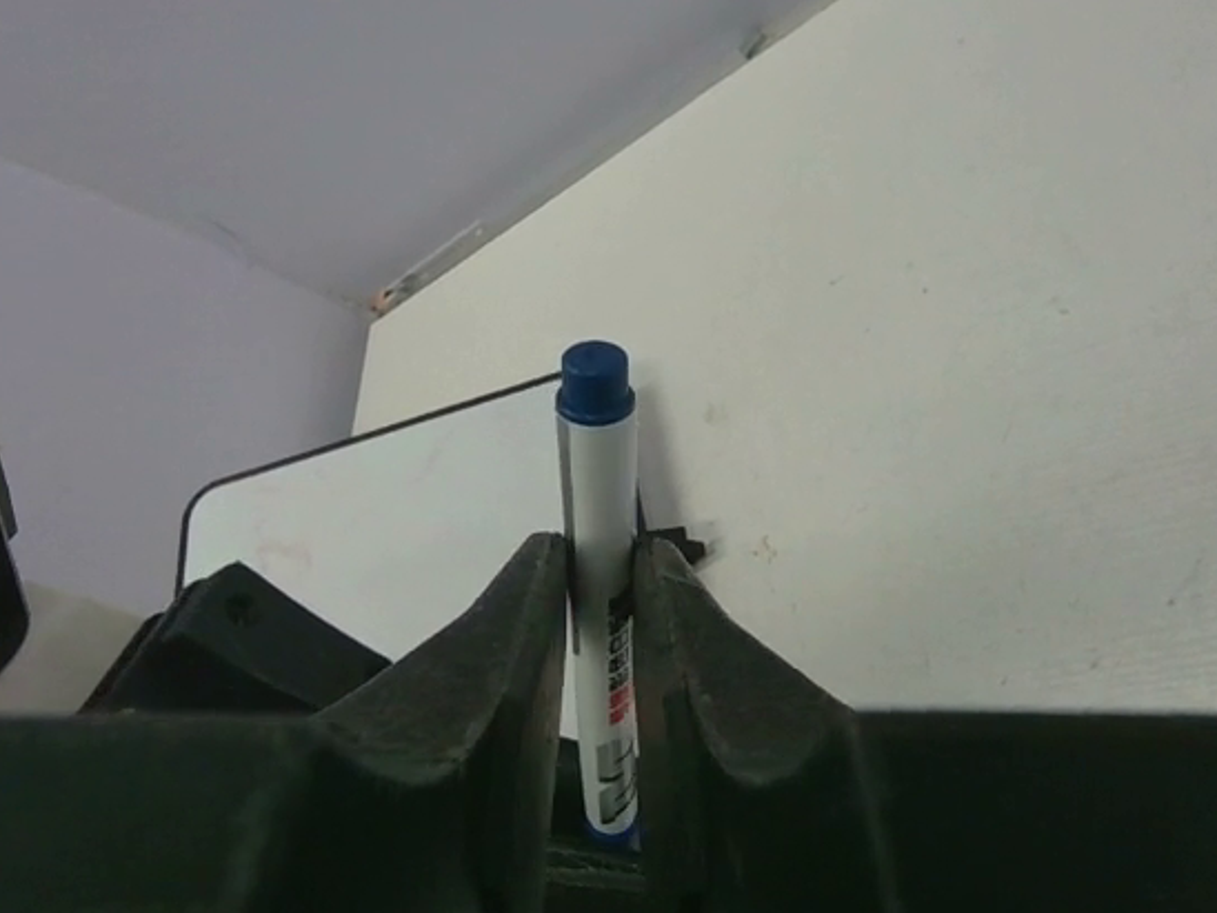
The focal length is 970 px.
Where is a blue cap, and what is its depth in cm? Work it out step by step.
Location: (594, 369)
Endpoints: (596, 340), (596, 425)
Size in the image = 425 − 340 = 85 px
Physical size ≈ 1.2 cm
Distance = focal length × physical size / size in the image = 970 × 1.2 / 85 = 13.7 cm
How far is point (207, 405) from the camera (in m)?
0.916
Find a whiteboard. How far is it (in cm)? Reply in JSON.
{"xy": [378, 525], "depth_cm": 58.7}
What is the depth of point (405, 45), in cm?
72.8
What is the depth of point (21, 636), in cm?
18.6
